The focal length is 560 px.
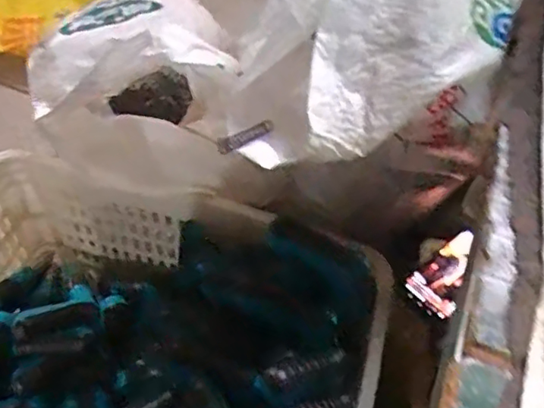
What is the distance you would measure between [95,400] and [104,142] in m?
0.335

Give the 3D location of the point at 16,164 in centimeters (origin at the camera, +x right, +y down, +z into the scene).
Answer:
(-38.3, -6.0, 83.1)

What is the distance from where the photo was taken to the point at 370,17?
514 mm

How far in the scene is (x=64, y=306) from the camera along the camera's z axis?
2.375 feet

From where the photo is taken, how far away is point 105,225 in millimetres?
898

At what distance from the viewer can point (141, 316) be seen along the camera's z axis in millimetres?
724

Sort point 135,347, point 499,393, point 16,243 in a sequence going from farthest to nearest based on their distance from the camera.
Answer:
point 16,243 > point 135,347 > point 499,393

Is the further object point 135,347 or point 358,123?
point 135,347

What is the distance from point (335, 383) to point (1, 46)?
3.927 ft

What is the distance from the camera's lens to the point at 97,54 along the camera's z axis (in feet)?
1.927

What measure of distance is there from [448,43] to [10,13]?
1.195 m

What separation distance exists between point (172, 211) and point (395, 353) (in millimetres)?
374

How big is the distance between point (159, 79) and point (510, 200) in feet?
2.801

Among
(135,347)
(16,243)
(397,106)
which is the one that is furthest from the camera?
(16,243)

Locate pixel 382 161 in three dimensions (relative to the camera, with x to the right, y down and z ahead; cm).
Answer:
(12.5, -4.8, 64.9)

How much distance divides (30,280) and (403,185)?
585 mm

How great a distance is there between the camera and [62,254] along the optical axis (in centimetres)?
99.4

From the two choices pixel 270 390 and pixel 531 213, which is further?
pixel 270 390

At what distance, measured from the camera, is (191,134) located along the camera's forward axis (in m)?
0.788

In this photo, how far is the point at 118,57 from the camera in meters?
0.563

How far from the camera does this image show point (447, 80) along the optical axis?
0.506 m

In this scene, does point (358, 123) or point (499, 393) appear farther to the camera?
point (358, 123)

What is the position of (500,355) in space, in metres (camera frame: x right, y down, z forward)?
(0.153, 0.102, 0.380)
